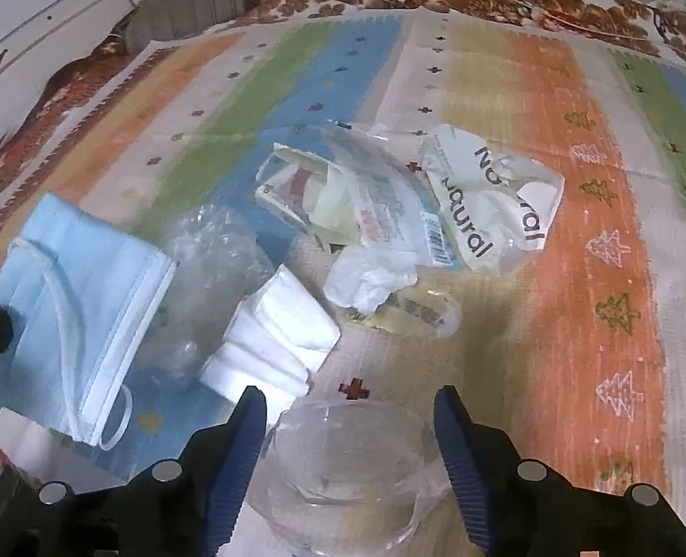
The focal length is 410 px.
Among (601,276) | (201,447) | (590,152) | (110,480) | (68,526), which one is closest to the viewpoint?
(68,526)

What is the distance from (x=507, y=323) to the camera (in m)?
0.279

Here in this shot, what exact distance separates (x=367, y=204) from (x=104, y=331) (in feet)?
0.654

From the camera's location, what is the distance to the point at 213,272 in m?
0.262

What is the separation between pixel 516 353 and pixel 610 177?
0.244m

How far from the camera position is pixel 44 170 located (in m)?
0.569

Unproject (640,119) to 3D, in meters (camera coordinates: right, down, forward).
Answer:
(0.407, -0.225, 0.414)

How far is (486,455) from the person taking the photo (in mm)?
82

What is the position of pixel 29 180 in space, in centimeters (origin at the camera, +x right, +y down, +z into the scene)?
(-57.8, -18.9, 56.5)

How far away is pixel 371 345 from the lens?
28.3 cm

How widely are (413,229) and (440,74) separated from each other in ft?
1.111

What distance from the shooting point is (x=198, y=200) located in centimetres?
41.5

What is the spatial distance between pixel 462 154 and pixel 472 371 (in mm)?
163

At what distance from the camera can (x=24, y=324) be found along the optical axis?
0.391ft

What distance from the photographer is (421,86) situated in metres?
0.491

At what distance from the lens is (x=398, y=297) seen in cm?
27.3

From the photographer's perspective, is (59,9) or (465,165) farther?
(59,9)

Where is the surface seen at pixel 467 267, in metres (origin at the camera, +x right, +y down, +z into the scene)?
(0.100, -0.009, 0.315)

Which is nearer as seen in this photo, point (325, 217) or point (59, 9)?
point (325, 217)

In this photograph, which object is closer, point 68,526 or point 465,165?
point 68,526

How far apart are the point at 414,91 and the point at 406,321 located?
1.140ft

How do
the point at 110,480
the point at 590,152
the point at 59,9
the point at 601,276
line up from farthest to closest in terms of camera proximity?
the point at 59,9 > the point at 590,152 > the point at 601,276 > the point at 110,480

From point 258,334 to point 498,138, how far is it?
13.20 inches
